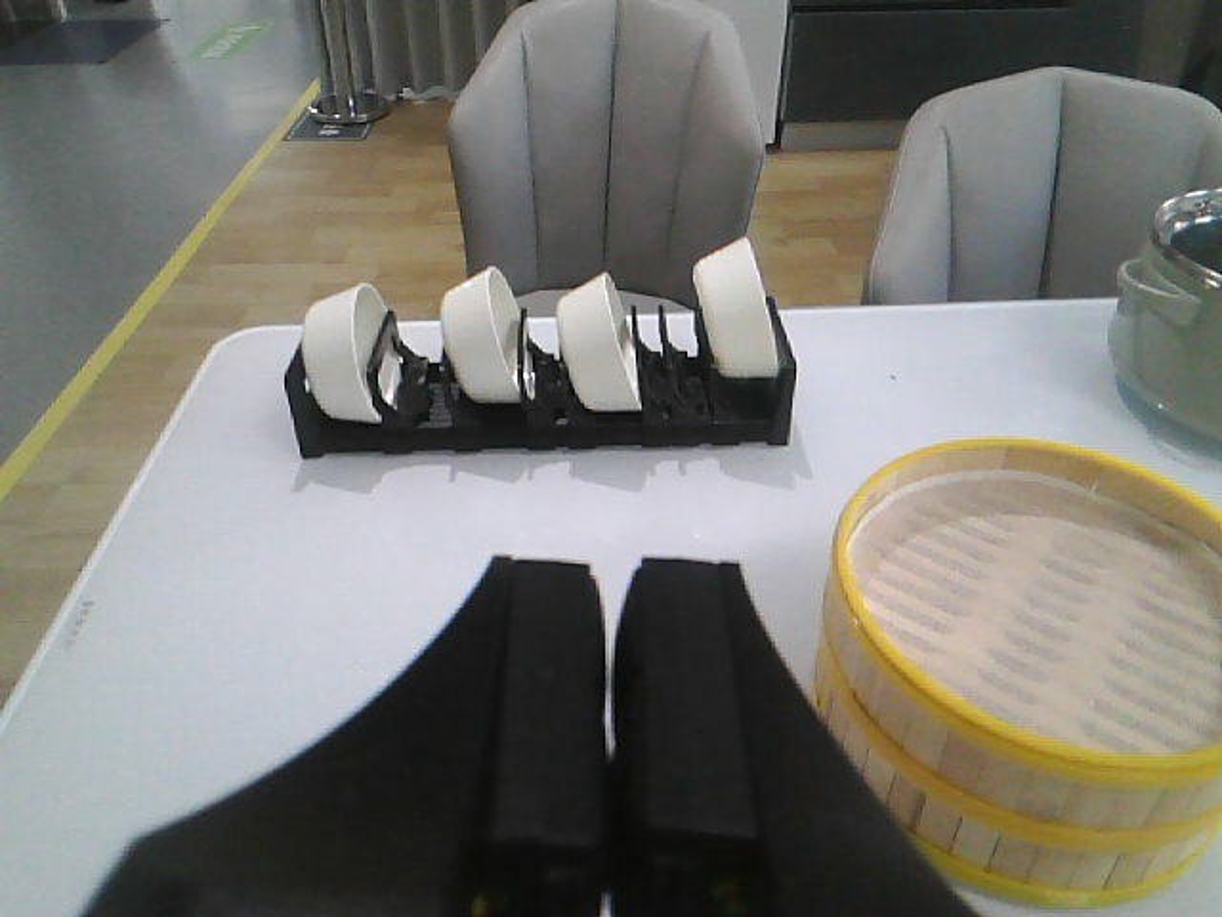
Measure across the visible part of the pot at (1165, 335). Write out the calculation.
Actual size ≈ 17.7 cm
Edges: (1165, 203), (1165, 413)
Size in pixels = 413 - 203 = 210 px
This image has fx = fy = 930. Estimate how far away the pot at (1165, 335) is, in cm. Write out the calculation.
Depth = focal length · actual size / size in pixels = 930 · 17.7 / 210 = 78.4 cm
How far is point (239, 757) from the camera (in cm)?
54.2
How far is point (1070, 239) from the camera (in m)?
1.111
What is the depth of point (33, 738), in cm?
55.3
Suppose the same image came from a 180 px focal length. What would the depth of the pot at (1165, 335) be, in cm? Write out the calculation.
Depth = focal length · actual size / size in pixels = 180 · 17.7 / 210 = 15.2 cm
